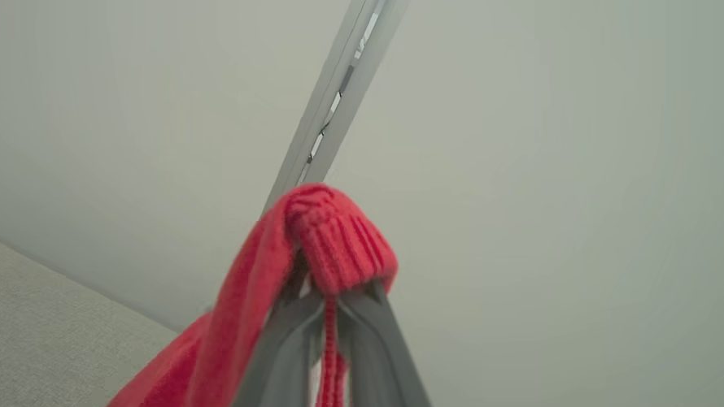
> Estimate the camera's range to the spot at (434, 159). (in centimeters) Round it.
~63 cm
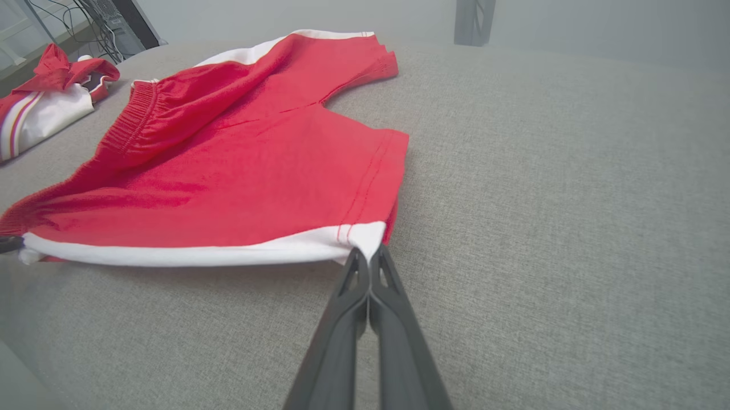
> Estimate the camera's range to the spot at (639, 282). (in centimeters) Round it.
~14 cm
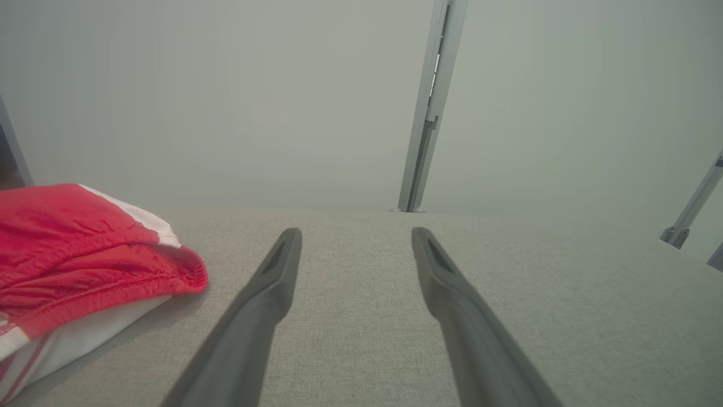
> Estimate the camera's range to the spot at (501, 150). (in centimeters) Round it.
~74 cm
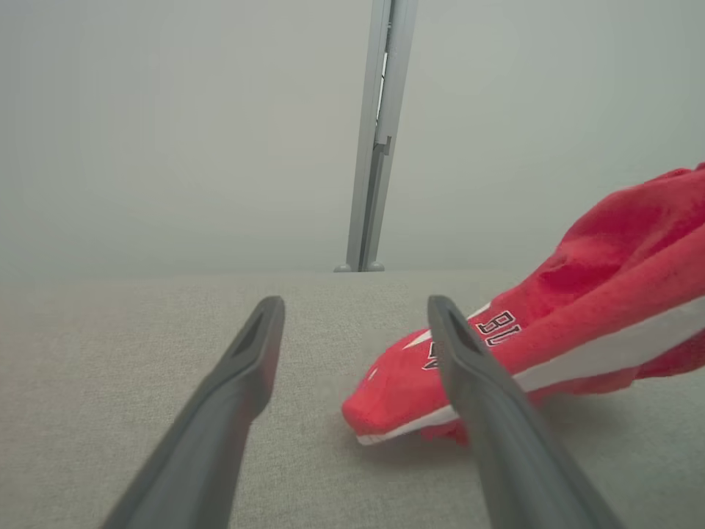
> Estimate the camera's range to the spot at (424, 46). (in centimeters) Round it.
~60 cm
